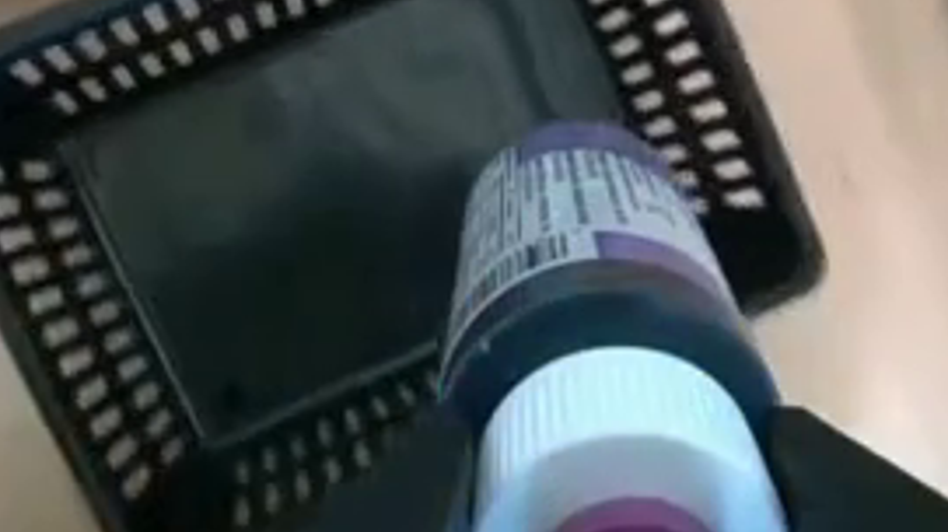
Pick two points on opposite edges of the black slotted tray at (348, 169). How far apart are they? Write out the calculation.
True size ≈ 15.4 cm
Edges: (9, 346), (723, 7)
Size in the image = √((723 − 9)² + (346 − 7)²) = 790 px
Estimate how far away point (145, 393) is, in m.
0.255
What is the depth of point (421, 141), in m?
0.275
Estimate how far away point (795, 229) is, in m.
0.236
